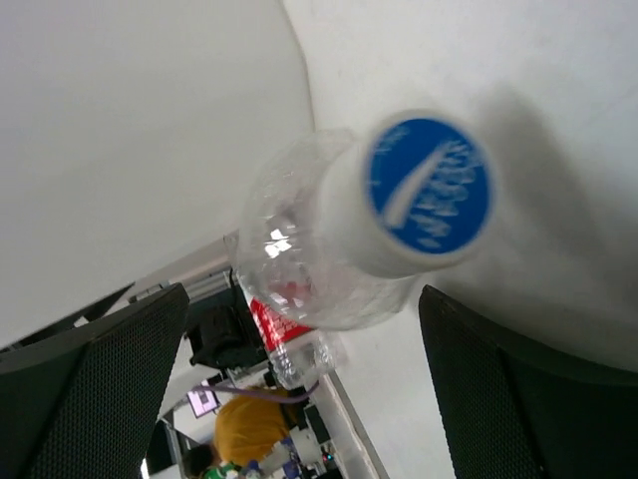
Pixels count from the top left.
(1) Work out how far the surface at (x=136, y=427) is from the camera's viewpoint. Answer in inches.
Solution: 4.2
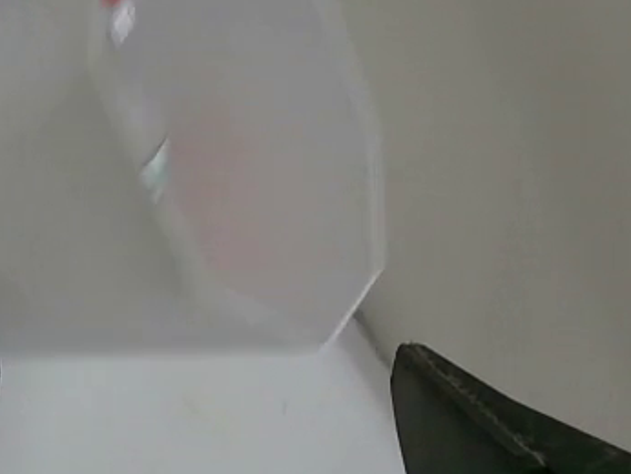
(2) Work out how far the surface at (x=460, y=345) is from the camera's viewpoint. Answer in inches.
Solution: 38.9
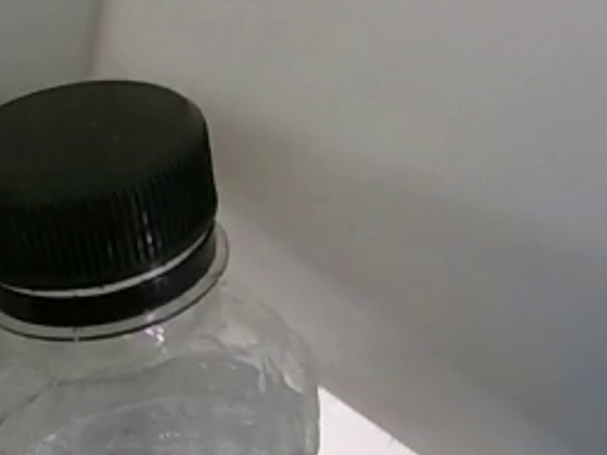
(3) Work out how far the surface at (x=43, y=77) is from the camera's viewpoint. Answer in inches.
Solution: 5.3
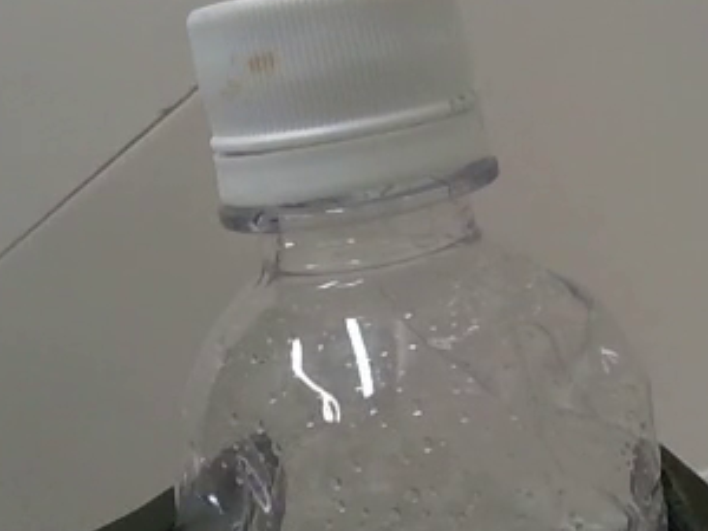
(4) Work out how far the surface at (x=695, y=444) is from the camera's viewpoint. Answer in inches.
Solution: 26.4
